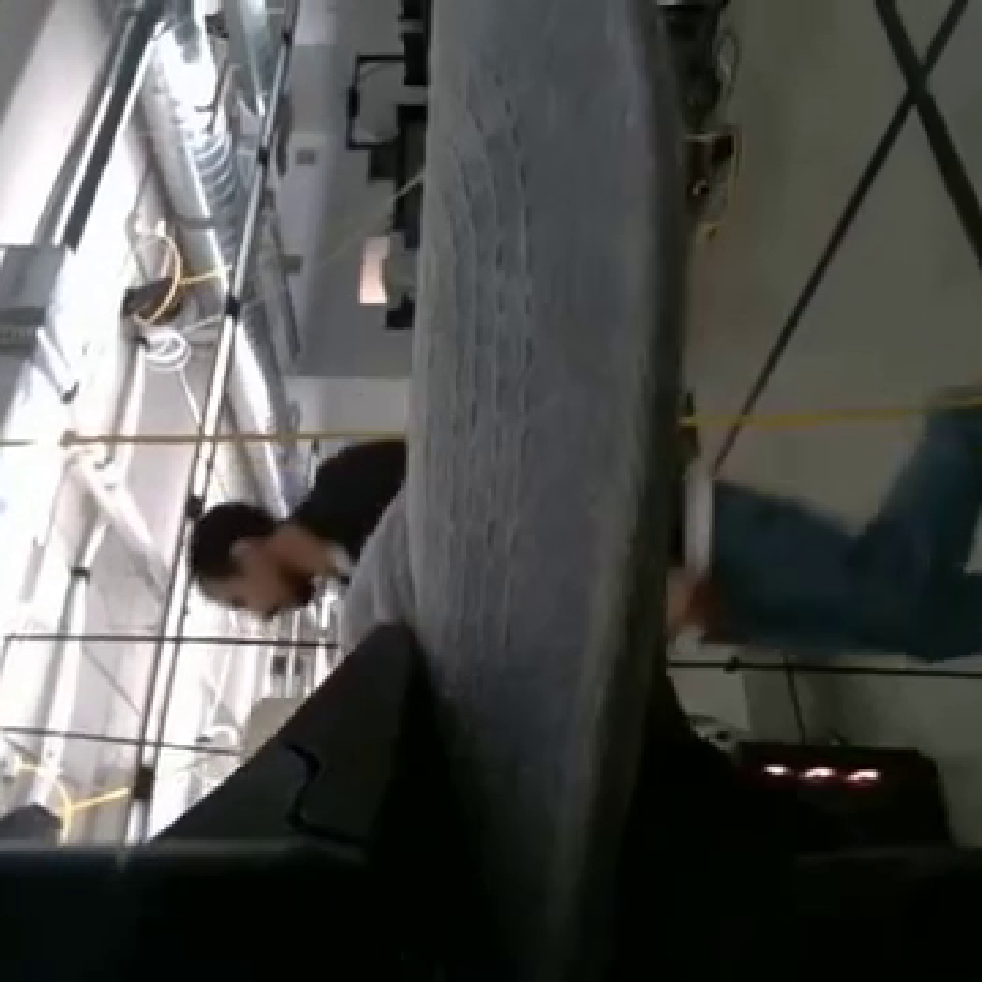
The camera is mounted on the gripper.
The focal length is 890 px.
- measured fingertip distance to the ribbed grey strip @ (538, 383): 5 cm
